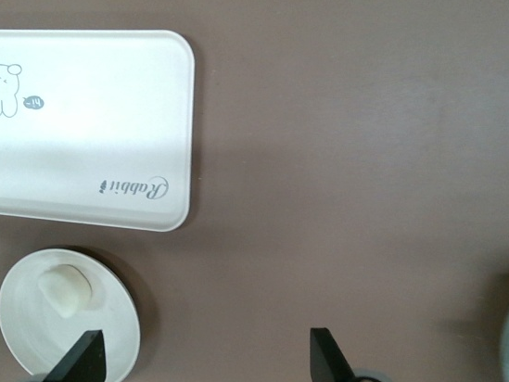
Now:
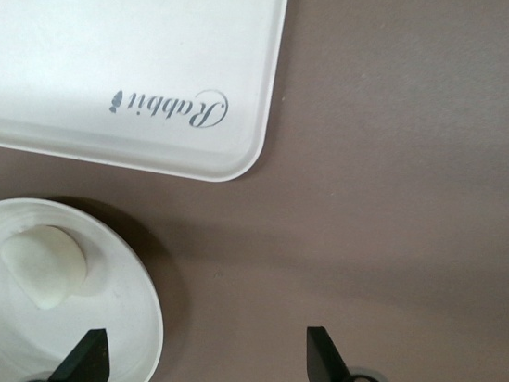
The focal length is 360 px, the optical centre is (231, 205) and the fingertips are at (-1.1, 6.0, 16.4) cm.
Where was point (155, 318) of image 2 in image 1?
[135, 323]
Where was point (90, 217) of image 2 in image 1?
[91, 258]
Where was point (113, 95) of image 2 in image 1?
[101, 183]
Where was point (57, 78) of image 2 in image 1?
[68, 175]
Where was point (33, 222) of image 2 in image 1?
[57, 263]
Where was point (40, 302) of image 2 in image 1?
[62, 314]
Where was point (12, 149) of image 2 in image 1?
[43, 219]
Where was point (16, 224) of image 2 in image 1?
[46, 265]
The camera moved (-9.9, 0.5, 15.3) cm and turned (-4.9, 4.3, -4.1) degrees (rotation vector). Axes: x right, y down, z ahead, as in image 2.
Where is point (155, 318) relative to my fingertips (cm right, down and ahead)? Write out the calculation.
Same point in image 1: (135, 323)
Lens distortion: small
Without the rotation = (135, 323) rotated by (4.9, -4.3, 4.1) degrees = (101, 284)
Shift in x = 101 - 155 = -54 px
Pixels from centre = 101 - 231 = -130 px
Depth = (focal length · move right - pixels from centre · move ahead) / shift = (360 · (-9.9) - (-130) · 15.3) / (-54) = (-3564 - (-1989)) / (-54) = -1575 / (-54) = 29.2 cm
Right of the camera = (x - centre x) · depth / focal length = (155 - 231) · 29.2 / 360 = -6.2 cm
Down from the camera = (y - centre y) · depth / focal length = (318 - 205) · 29.2 / 360 = 9.2 cm
Offset = (right, down, depth) - fingertips = (-6.2, 9.2, 29.2) - (-1.1, 6.0, 16.4) = (-5.1, 3.2, 12.8) cm
Would closing now pinch that exact spot? no
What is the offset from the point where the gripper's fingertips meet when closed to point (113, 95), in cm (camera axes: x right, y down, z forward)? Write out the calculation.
Same point in image 1: (101, 183)
Lens distortion: small
Without the rotation = (101, 183) rotated by (4.9, -4.3, 4.1) degrees = (71, 140)
Shift in y = 140 - 95 = 45 px
Pixels from centre = 140 - 205 = -65 px
Depth = (focal length · move down - pixels from centre · move ahead) / shift = (360 · 0.5 - (-65) · 15.3) / 45 = (180 - (-994.5)) / 45 = 1174.5 / 45 = 26.1 cm
Right of the camera = (x - centre x) · depth / focal length = (113 - 231) · 26.1 / 360 = -8.6 cm
Down from the camera = (y - centre y) · depth / focal length = (95 - 205) · 26.1 / 360 = -8.0 cm
Offset = (right, down, depth) - fingertips = (-8.6, -8.0, 26.1) - (-1.1, 6.0, 16.4) = (-7.5, -14.0, 9.7) cm
Would closing now pinch that exact spot? no
